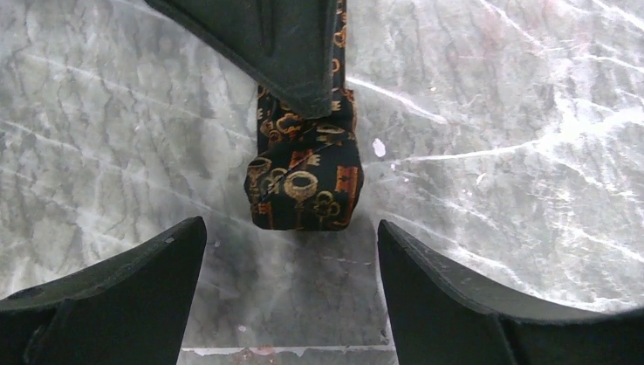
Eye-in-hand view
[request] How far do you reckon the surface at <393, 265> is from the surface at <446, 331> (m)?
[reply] 0.046 m.
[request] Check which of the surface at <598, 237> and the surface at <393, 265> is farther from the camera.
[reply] The surface at <598, 237>.
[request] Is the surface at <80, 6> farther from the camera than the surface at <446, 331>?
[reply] Yep.
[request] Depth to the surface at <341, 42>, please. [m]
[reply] 0.165 m.
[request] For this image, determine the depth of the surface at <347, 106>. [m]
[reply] 0.154 m.
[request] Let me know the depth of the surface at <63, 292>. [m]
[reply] 0.073 m.
